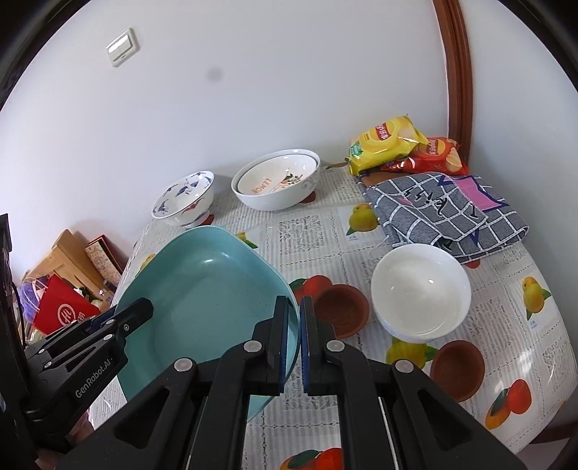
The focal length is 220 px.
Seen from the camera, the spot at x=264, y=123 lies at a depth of 48 cm.
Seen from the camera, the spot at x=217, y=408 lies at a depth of 5 cm.
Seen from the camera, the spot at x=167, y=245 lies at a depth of 16 cm.
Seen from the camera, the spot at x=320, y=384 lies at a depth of 6 cm.
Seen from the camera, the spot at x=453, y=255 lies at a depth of 26 cm.
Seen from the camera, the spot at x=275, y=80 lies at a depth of 41 cm.
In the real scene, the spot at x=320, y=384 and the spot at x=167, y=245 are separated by 16 cm, point to point.
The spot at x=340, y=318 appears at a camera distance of 26 cm.
